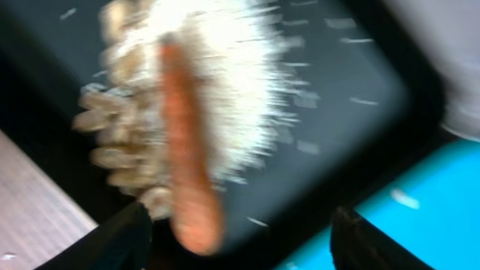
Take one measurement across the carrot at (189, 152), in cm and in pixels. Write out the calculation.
Real span ≈ 12.0 cm
Edge pixels: (177, 42), (201, 253)
Span in pixels = sqrt((201 - 177)^2 + (253 - 42)^2) = 212 px
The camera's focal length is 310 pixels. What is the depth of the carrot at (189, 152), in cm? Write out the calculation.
Depth = focal length * real span / span in pixels = 310 * 12.0 / 212 = 17.5 cm
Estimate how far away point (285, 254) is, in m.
0.210
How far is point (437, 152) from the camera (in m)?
0.200
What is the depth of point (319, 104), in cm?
19.3
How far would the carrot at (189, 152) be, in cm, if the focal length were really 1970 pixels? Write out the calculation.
Depth = focal length * real span / span in pixels = 1970 * 12.0 / 212 = 111.5 cm
